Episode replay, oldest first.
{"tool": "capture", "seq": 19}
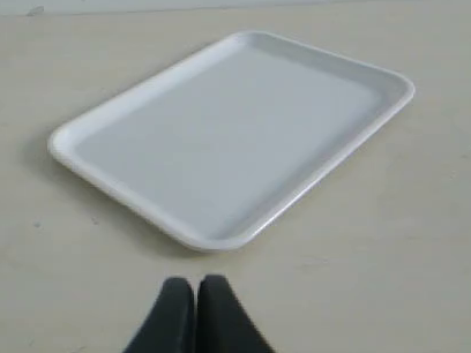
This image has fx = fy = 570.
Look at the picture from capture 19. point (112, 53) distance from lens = 557 millimeters
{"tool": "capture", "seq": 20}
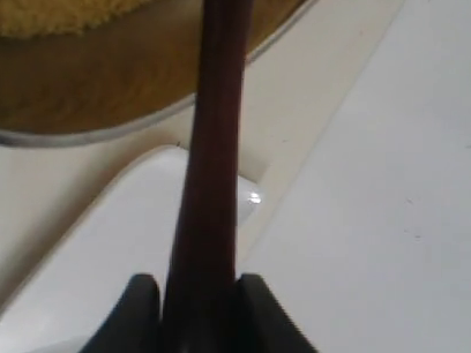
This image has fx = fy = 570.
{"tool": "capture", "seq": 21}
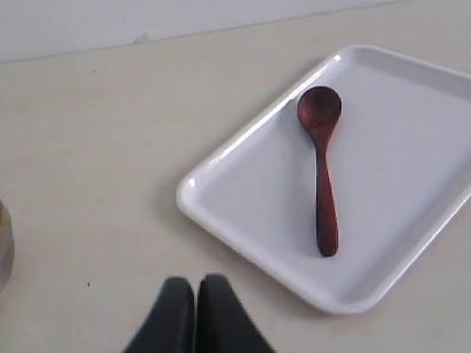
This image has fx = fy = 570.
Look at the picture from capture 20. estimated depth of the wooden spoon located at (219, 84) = 107 millimeters
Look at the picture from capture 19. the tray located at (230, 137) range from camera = 442 millimeters
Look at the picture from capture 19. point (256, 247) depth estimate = 354 millimeters
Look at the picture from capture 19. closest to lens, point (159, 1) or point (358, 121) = point (358, 121)
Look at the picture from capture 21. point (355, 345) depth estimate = 374 millimeters
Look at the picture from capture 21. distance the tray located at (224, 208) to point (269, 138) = 87 millimeters
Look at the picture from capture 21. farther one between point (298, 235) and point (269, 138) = point (269, 138)
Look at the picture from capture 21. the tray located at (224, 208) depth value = 472 millimeters
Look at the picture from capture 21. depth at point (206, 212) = 470 millimeters
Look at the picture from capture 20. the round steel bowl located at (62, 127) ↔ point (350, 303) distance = 533 millimeters
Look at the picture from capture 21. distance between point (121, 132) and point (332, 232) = 252 millimeters
